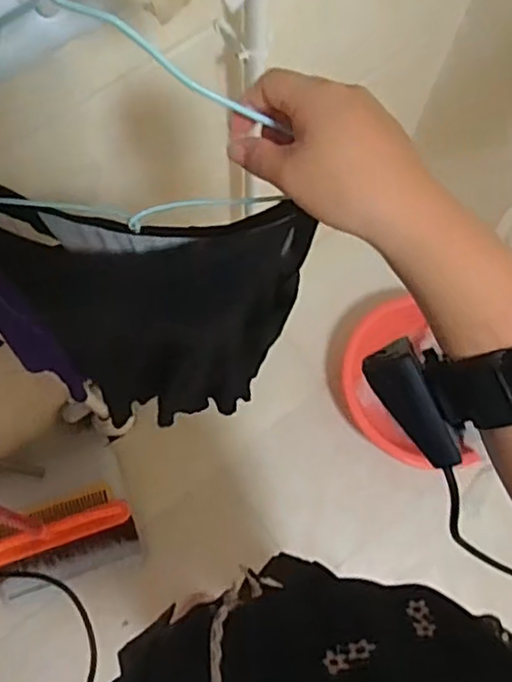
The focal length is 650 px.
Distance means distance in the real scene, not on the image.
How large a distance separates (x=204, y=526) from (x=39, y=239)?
0.96 meters

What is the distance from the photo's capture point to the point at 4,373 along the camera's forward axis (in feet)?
3.99

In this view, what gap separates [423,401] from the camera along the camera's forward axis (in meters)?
0.36

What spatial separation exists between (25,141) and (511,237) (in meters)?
1.12

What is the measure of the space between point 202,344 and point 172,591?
80.8cm

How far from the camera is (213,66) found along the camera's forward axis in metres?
0.74

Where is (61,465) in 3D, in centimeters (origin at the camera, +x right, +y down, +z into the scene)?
(-39.4, 24.6, 131.7)

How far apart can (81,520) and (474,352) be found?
3.475ft

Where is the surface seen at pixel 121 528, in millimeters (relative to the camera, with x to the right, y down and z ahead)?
(-267, 364, 1303)

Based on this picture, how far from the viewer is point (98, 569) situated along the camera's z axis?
1.31 m

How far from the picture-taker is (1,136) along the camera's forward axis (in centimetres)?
77.4

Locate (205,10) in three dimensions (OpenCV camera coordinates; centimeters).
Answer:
(-5.3, -34.4, 64.9)

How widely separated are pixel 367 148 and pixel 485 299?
92 millimetres

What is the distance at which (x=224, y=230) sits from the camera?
0.51 meters

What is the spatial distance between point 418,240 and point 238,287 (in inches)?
11.47

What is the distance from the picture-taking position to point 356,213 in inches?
12.74

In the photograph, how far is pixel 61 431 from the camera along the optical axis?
1.35 m

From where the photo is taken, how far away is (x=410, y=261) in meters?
0.32
